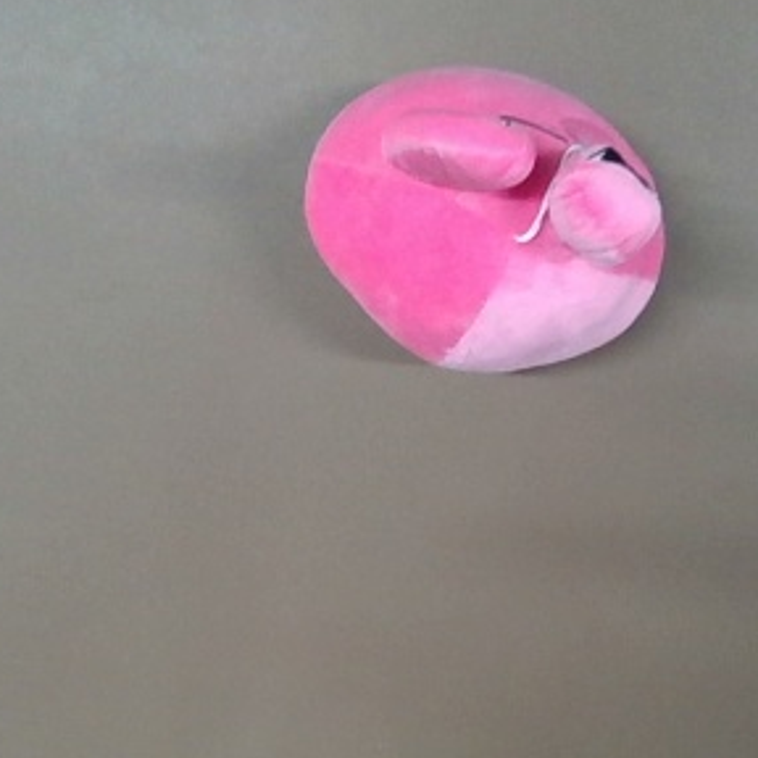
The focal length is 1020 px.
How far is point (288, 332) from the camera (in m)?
0.62
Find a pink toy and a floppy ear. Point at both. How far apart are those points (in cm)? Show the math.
Pink toy: pixel (482, 211), depth ≈ 44.2 cm
Floppy ear: pixel (448, 148), depth ≈ 40.8 cm
Gap across the image ≈ 2.4 cm
Depth gap = 44.2 − 40.8 = 3.4 cm
Total distance = √(gap across the image² + depth gap²) = √(2.4² + 3.4²) = 4.2 cm
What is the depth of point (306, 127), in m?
0.59
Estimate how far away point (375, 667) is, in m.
0.67
